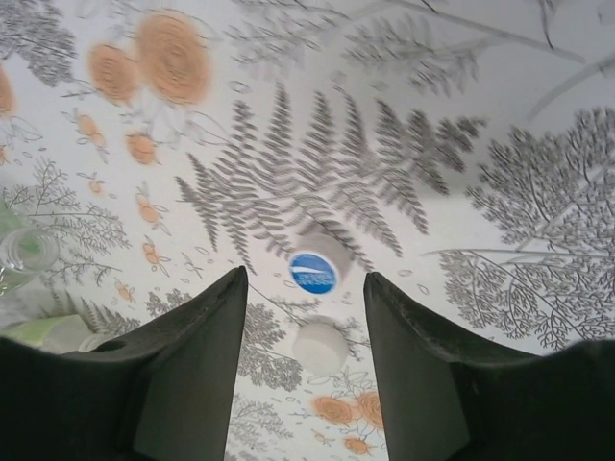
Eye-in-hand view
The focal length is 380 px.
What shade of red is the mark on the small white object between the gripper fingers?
The mark is blue, not red.
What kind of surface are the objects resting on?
A white surface with a botanical print
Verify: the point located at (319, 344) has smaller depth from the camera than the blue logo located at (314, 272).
No.
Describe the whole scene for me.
Two dark gripper fingers reach in from the bottom of the view over a pale surface printed with grey ferns, leafy sprigs and orange flowers. Two small whitish, rounded objects sit near the middle, one of them with a blue mark on its face. Greenish, translucent objects that look like bottles are partly visible at the left edge.
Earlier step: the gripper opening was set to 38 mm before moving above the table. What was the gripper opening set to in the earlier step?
38 mm
